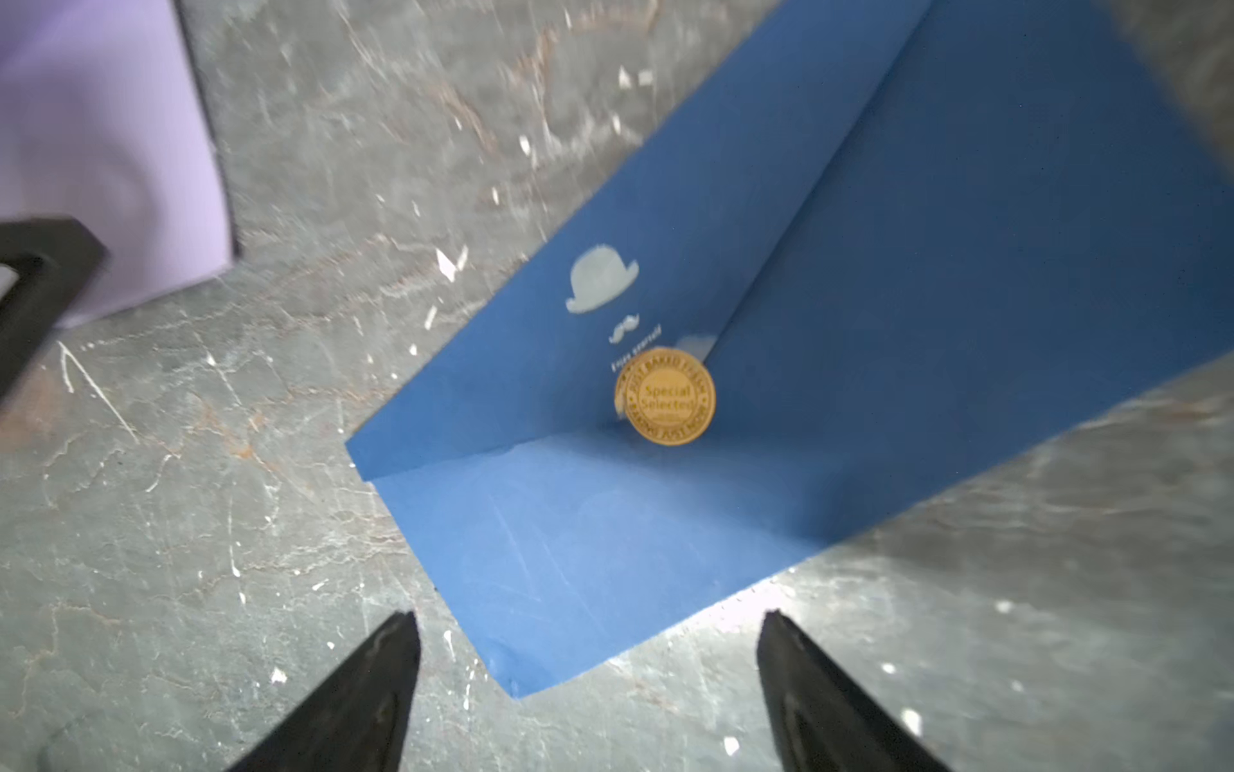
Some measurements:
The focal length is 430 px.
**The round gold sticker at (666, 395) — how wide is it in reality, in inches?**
Around 1.1 inches.

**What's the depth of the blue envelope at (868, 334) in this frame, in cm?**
Around 10.2 centimeters.

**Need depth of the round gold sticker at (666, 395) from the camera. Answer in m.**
Around 0.120 meters.

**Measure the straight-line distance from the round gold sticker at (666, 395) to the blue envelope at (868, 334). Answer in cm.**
Around 5.0 centimeters.

